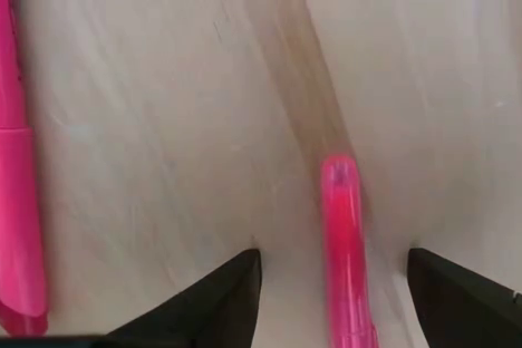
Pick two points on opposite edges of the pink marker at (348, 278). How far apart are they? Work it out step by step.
True size ~ 1.1 cm
Edge pixels: (326, 281), (366, 276)
Size in the image = sqrt((366 - 326)**2 + (281 - 276)**2) = 40 px
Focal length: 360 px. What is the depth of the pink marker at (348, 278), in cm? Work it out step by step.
Depth = focal length * true size / size in the image = 360 * 1.1 / 40 = 9.9 cm
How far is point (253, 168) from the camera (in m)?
0.092
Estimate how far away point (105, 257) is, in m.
0.100
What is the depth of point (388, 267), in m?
0.101
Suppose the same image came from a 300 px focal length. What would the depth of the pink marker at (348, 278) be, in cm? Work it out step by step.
Depth = focal length * true size / size in the image = 300 * 1.1 / 40 = 8.2 cm
